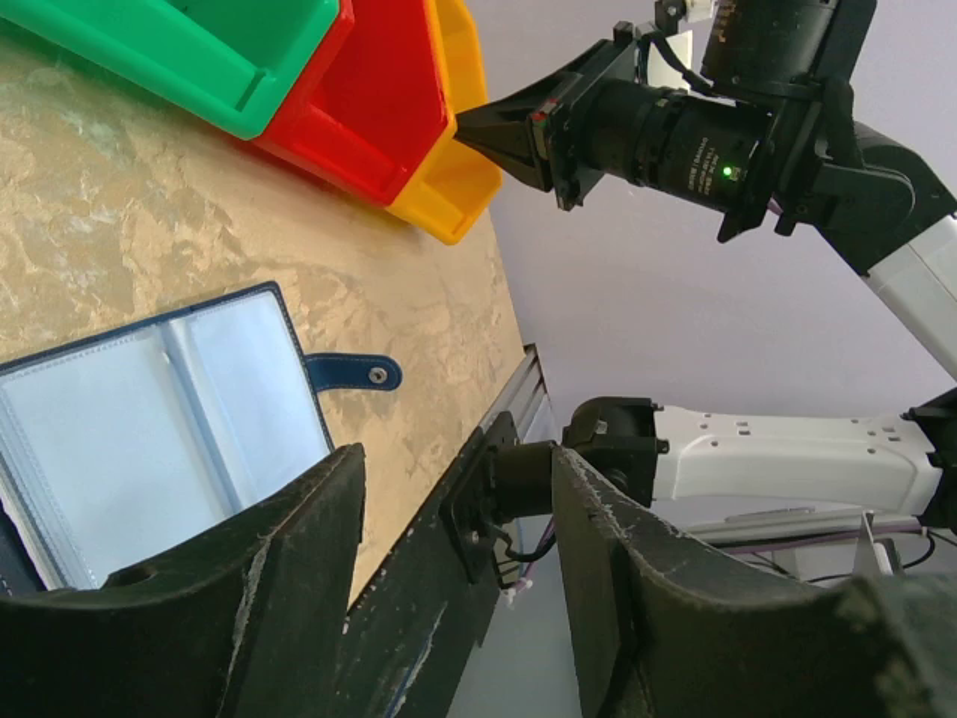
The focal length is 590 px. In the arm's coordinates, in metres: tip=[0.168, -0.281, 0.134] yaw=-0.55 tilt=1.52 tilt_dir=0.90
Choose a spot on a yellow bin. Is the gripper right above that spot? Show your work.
Yellow bin: pixel (453, 186)
Going straight down, the gripper lands at: (124, 519)
Gap right in the picture: about 0.154 m
Gap up in the picture: about 0.321 m
Picture right, in the arm's axes = (cos(yaw), sin(yaw)) = (cos(-0.55), sin(-0.55)) = (0.853, -0.523)
Picture up, in the arm's axes = (-sin(yaw), cos(yaw)) = (0.523, 0.853)
Move = gap right * picture right + gap up * picture up = 0.154 * (0.853, -0.523) + 0.321 * (0.523, 0.853) = (0.299, 0.193) m
Target = tip + move = (0.168, -0.281) + (0.299, 0.193) = (0.467, -0.088) m
Length of the move = sqrt(0.299^2 + 0.193^2) = 0.356 m
Lined up (within 0.02 m)? 0.356 >= 0.02, so no
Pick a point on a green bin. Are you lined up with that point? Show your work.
Green bin: pixel (225, 59)
Going straight down, the gripper lands at: (124, 519)
Gap right in the picture: about -0.053 m, ignoring height (the point only appears right of the landing spot because of the viewpoint)
Gap up in the picture: about 0.157 m
Picture right, in the arm's axes = (cos(yaw), sin(yaw)) = (cos(-0.55), sin(-0.55)) = (0.853, -0.523)
Picture up, in the arm's axes = (-sin(yaw), cos(yaw)) = (0.523, 0.853)
Move = gap right * picture right + gap up * picture up = -0.053 * (0.853, -0.523) + 0.157 * (0.523, 0.853) = (0.037, 0.162) m
Target = tip + move = (0.168, -0.281) + (0.037, 0.162) = (0.205, -0.119) m
Length of the move = sqrt(0.037^2 + 0.162^2) = 0.166 m
Lined up (within 0.02 m)? 0.166 >= 0.02, so no
